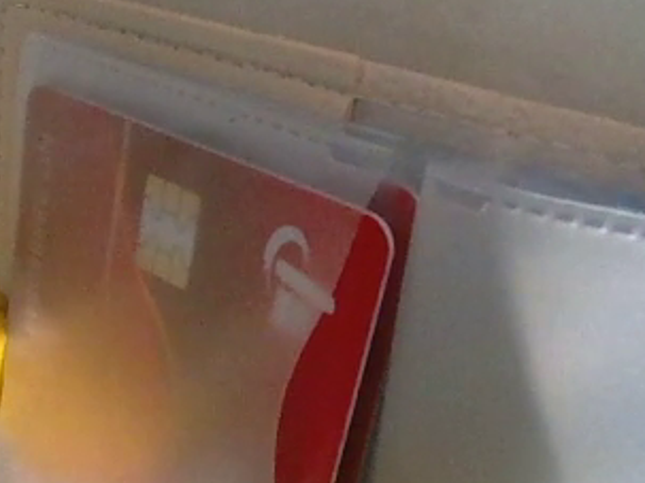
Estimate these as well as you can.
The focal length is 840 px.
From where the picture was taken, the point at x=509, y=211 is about 7 centimetres away.
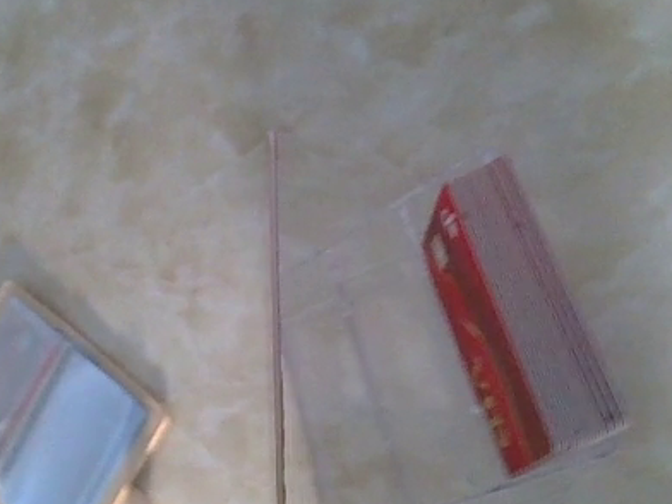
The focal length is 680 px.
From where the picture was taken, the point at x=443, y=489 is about 26 centimetres away.
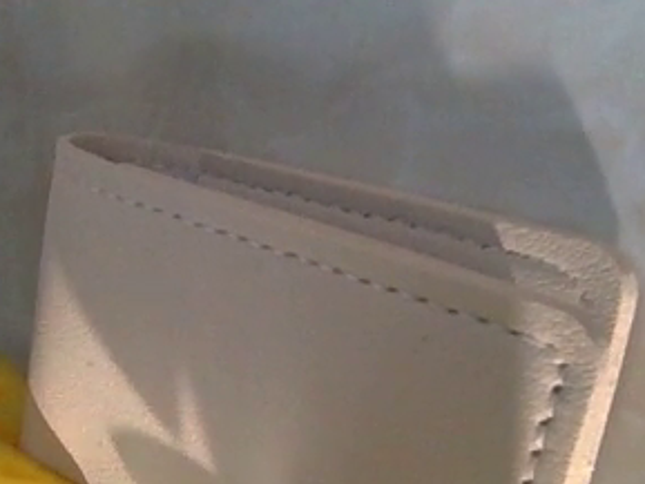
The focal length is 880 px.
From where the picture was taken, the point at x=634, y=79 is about 9 centimetres away.
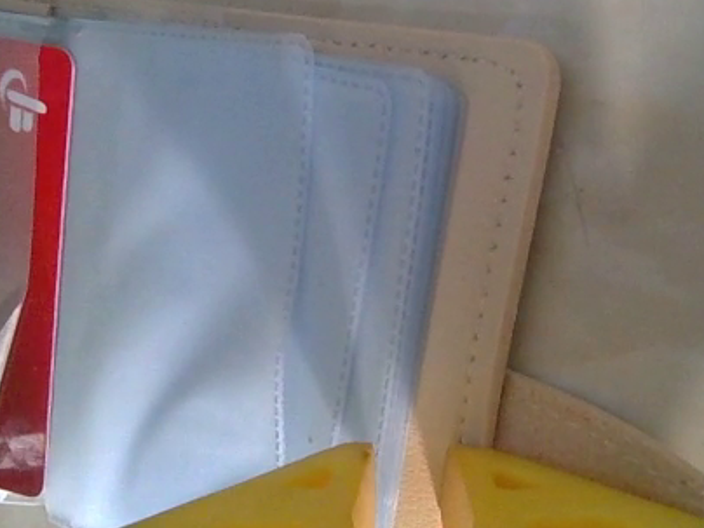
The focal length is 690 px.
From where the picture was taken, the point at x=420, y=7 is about 9 centimetres away.
